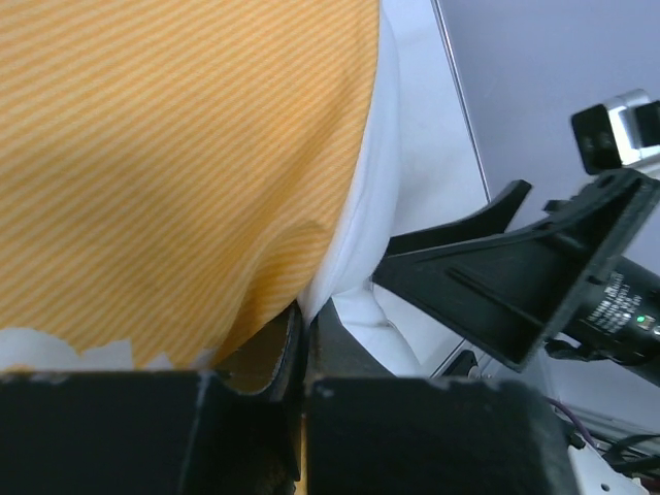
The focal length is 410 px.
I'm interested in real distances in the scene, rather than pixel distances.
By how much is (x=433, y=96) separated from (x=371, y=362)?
46.9cm

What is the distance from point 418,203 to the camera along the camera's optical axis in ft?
1.539

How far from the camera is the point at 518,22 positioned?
1.571 feet

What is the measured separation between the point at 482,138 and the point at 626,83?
17.7 centimetres

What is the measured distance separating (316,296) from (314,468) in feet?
0.292

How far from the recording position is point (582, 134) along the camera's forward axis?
24.3cm

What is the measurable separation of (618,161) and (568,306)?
0.326 feet

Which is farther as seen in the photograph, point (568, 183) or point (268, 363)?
point (568, 183)

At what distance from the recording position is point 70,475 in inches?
1.15

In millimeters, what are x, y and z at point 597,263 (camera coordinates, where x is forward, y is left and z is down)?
(174, -118, 5)

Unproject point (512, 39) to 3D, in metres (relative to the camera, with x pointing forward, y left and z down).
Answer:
(0.493, -0.230, -0.259)

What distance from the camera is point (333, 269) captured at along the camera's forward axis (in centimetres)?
11.9

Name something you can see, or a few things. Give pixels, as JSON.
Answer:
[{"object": "pillowcase", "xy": [155, 155]}]

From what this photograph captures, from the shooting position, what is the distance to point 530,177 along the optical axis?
0.557 m

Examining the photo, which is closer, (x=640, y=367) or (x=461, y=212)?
(x=640, y=367)

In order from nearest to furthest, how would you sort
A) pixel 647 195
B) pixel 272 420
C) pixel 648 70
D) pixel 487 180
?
pixel 272 420 < pixel 647 195 < pixel 648 70 < pixel 487 180

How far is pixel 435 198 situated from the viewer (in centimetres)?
49.0

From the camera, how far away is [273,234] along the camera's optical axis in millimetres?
114
